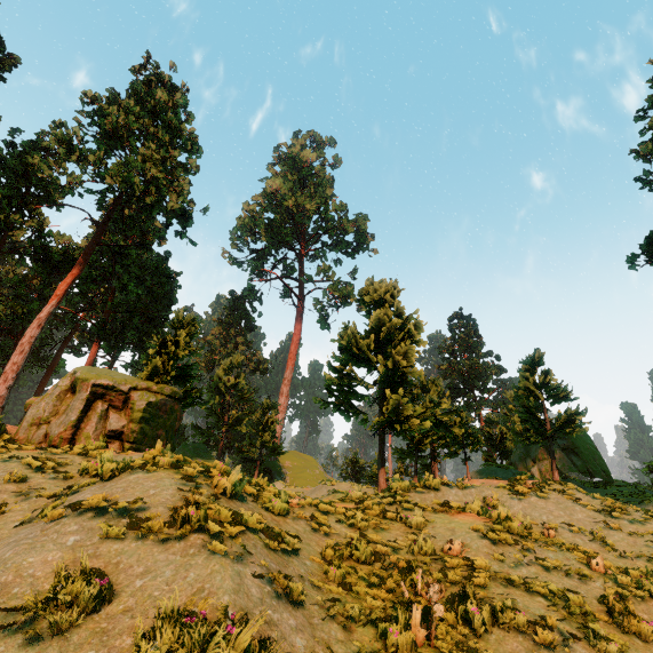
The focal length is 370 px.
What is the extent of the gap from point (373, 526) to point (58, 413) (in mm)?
9957

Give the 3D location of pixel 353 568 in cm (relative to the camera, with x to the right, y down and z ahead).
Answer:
(52, 454, 699)

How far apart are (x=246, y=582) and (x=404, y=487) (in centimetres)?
787

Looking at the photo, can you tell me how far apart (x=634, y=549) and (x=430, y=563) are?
6.93 metres

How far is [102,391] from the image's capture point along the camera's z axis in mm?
11620

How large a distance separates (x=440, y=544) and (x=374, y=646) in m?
3.87

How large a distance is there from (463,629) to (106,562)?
16.6ft

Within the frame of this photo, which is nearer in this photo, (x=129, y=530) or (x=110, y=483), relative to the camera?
(x=129, y=530)

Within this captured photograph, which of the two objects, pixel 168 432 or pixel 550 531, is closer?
pixel 550 531

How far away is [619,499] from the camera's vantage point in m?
19.6

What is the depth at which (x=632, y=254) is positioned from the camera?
20094 millimetres

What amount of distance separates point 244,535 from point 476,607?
146 inches

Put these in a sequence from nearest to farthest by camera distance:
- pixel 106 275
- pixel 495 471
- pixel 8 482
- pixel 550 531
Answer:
pixel 8 482 → pixel 550 531 → pixel 495 471 → pixel 106 275

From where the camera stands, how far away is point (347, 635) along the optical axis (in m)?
4.89

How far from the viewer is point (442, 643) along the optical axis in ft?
16.5

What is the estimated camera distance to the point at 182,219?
2895 centimetres

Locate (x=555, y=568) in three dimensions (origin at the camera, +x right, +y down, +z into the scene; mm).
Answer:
(4699, 4956, 7520)

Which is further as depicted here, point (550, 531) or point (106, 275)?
point (106, 275)

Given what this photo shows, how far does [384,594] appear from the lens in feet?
20.1

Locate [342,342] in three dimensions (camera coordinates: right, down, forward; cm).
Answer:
(75, 69, 1663)

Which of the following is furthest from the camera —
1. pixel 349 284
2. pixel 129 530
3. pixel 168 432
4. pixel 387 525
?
pixel 349 284

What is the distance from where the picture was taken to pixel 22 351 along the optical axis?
21.6 m

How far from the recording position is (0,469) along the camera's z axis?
8049mm
